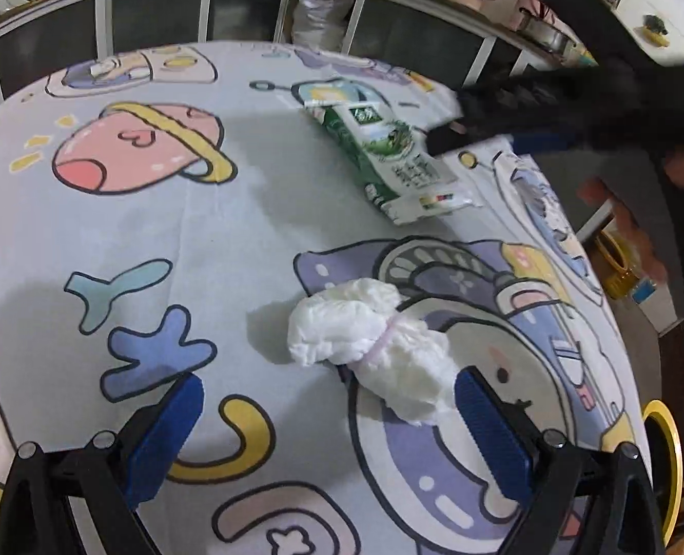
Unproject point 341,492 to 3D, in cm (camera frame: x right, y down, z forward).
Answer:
(0.1, 9.1, 11.1)

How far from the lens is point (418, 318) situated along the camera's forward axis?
176 millimetres

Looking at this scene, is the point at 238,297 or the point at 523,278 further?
the point at 523,278

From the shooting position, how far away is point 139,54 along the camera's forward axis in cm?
31.6

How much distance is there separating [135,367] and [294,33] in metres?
1.71

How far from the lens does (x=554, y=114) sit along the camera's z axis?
3.55 inches

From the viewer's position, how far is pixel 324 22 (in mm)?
1134

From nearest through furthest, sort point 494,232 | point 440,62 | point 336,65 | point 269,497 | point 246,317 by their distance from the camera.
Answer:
point 269,497
point 246,317
point 494,232
point 336,65
point 440,62

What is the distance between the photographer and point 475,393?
97 mm

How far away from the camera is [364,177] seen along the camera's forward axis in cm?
22.9

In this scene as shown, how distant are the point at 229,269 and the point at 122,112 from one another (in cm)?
23.0

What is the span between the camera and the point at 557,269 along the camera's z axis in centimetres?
25.2

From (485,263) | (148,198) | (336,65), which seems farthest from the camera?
(336,65)

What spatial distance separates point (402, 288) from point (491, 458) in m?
0.12

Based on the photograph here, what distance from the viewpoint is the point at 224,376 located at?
128mm

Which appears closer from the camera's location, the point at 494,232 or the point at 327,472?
the point at 327,472

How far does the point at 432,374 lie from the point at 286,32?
1758mm

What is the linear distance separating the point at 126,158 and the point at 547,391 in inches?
13.80

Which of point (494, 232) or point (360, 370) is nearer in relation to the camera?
point (360, 370)

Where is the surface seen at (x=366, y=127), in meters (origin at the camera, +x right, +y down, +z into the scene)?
(0.023, -0.134, 0.260)

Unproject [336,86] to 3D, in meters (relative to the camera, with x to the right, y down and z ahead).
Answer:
(-0.005, -0.238, 0.341)

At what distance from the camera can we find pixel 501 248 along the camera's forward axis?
0.24 meters

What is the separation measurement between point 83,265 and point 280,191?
0.447ft
